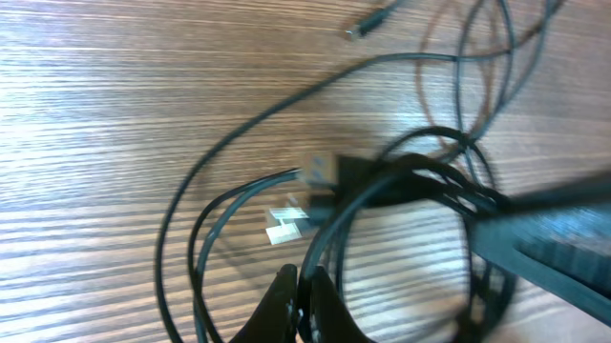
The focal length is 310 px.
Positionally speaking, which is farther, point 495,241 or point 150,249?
point 150,249

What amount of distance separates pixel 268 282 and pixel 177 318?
0.180 feet

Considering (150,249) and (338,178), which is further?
(338,178)

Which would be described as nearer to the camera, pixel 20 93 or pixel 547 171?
pixel 20 93

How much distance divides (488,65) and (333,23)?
0.399 feet

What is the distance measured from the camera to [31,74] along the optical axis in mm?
138

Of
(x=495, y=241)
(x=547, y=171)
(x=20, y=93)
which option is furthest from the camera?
(x=547, y=171)

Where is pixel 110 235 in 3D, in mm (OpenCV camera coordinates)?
(-101, 33, 158)

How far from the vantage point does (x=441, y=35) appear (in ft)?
0.669

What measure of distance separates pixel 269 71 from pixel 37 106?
11.1 centimetres

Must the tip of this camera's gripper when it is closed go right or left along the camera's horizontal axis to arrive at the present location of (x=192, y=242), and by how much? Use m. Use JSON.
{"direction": "left", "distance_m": 0.062}

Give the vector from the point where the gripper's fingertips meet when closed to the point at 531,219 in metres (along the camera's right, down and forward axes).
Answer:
(0.079, -0.017, 0.011)

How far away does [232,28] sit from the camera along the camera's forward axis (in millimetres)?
162

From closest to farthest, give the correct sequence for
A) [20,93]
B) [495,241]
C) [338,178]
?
1. [495,241]
2. [20,93]
3. [338,178]

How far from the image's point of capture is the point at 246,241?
0.595ft

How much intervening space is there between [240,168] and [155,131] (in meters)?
0.047

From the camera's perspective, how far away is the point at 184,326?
0.177 meters

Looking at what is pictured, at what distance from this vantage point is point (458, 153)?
8.75 inches

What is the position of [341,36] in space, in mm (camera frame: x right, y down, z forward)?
(21, -80, 182)

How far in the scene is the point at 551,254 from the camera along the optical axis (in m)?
0.111

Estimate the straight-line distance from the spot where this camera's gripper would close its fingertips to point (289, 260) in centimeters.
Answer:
9.9

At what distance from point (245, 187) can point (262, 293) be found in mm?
68

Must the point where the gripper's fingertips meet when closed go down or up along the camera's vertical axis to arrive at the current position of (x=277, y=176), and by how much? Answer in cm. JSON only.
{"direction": "up", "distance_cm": 3.1}

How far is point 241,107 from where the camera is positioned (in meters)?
0.170

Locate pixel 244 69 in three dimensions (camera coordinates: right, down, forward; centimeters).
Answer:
(-3.3, -5.6, 16.7)

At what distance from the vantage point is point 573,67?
24.7 centimetres

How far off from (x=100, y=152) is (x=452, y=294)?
0.840 ft
